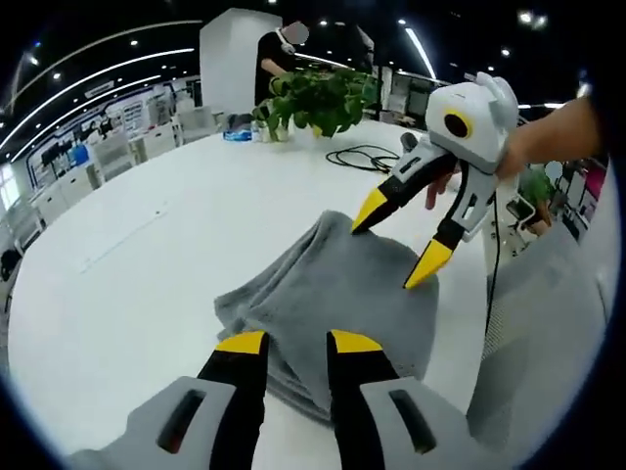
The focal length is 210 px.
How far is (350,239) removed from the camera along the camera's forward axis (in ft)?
0.69

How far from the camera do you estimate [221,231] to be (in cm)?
32.1

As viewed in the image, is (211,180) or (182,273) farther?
(211,180)

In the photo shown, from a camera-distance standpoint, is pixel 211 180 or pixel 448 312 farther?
pixel 211 180

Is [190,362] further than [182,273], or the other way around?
[182,273]

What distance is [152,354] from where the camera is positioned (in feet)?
0.51

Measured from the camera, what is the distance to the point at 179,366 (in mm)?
153

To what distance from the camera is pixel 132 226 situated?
331mm

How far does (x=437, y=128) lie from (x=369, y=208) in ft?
0.35

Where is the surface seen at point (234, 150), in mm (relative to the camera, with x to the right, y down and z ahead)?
(-271, -323, 679)

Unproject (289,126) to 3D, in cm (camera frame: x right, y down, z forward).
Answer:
(-6.7, -38.8, 64.6)

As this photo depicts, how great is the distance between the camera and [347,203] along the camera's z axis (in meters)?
0.40

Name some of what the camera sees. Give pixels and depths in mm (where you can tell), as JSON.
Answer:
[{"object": "white desk", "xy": [147, 245], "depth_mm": 289}, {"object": "folded grey towel", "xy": [333, 294]}]

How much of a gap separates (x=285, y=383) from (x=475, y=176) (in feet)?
0.79

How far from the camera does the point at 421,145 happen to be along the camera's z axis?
0.594 feet

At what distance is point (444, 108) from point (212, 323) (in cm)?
30.4

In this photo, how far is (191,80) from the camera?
11.157ft

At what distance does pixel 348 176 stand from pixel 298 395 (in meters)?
0.47
